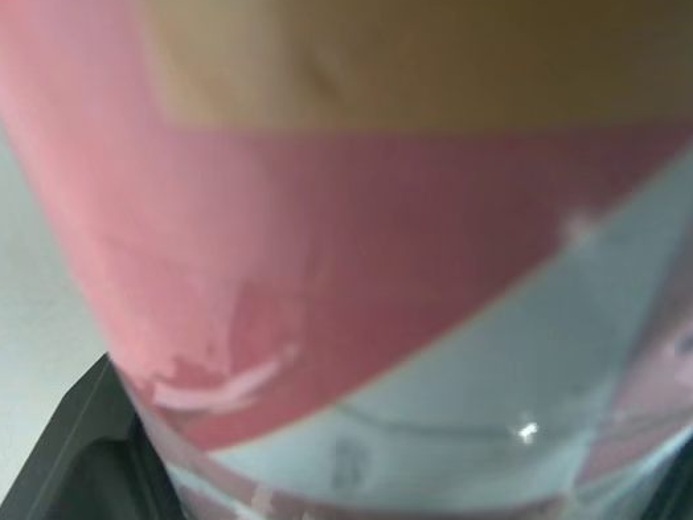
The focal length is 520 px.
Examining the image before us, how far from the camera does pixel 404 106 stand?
0.129 feet

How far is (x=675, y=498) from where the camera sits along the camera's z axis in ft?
0.207

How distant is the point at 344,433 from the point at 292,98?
1.27 inches

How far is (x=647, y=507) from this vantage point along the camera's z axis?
2.56 inches

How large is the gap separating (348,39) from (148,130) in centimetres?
1.8

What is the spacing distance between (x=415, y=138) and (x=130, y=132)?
0.024m

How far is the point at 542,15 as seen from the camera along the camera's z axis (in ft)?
0.135

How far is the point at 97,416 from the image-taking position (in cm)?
6.3

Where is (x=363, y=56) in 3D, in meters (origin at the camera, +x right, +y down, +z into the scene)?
(0.001, -0.015, 0.038)

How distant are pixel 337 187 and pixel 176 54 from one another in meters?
0.016

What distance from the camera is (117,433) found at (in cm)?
6.2

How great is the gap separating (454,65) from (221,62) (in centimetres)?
1.8

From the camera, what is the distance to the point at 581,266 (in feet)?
0.151

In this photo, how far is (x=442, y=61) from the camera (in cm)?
3.9

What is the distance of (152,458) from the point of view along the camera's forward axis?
6.5 centimetres

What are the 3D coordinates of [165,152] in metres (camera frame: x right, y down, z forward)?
(-0.015, -0.009, 0.042)

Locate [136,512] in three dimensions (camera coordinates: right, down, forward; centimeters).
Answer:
(-2.6, 3.2, 6.4)

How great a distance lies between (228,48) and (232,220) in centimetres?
1.3
